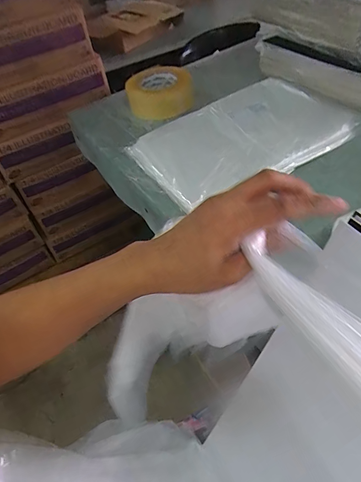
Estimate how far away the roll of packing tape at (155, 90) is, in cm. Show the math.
Endpoints: (125, 90), (193, 90)
Real span ≈ 14.7 cm
Span in pixels = 193 - 125 = 68 px
Focal length ≈ 350 px
Distance from the camera = focal length * real span / span in pixels = 350 * 14.7 / 68 = 75.7 cm
